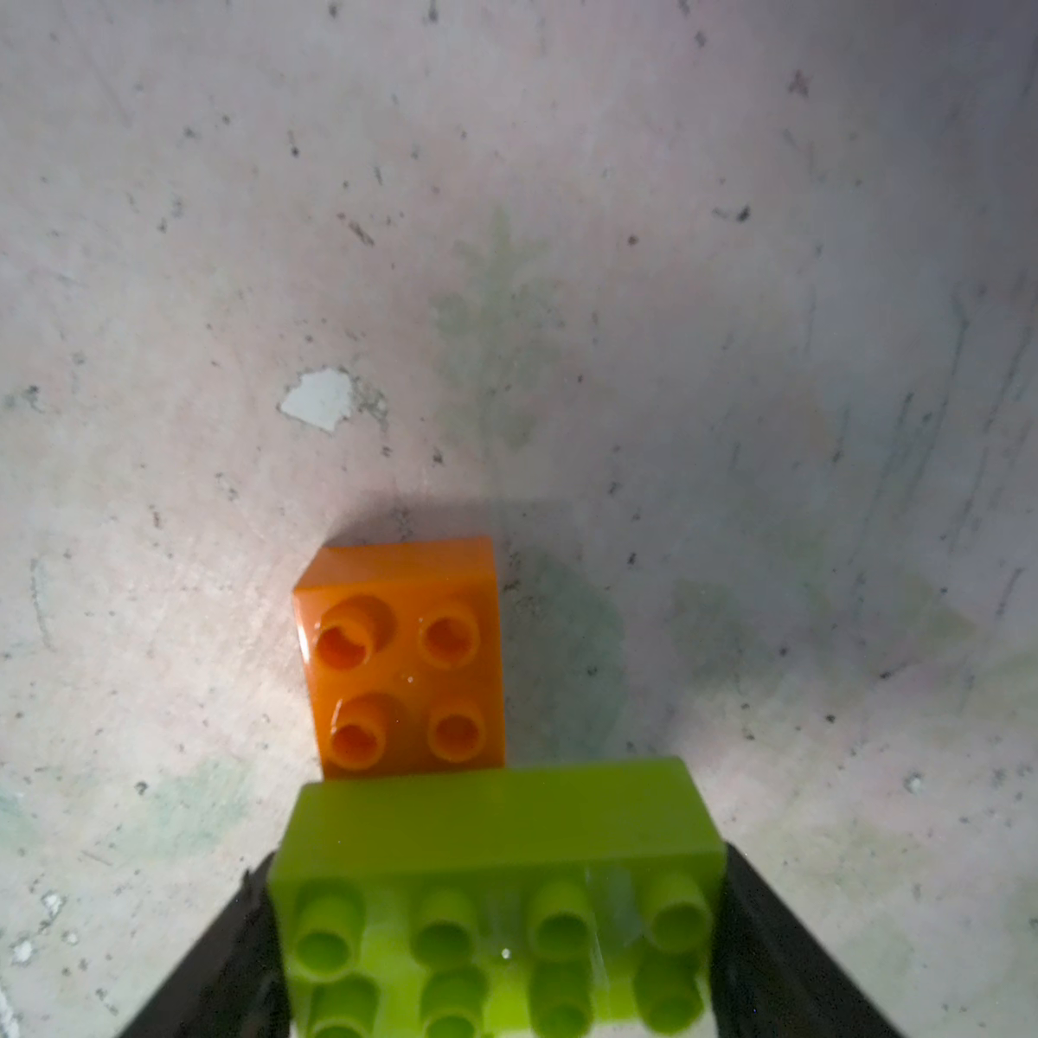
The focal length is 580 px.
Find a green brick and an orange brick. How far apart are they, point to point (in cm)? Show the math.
Green brick: at (503, 899), depth ≈ 7.3 cm
Orange brick: at (400, 607), depth ≈ 8.1 cm
Offset across the image ≈ 3.6 cm
Depth offset = 8.1 - 7.3 = 0.8 cm
Total distance = √(offset across the image² + depth offset²) = √(3.6² + 0.8²) = 3.7 cm
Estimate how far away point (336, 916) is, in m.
0.070
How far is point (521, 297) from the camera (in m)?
0.088
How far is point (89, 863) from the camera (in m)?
0.116
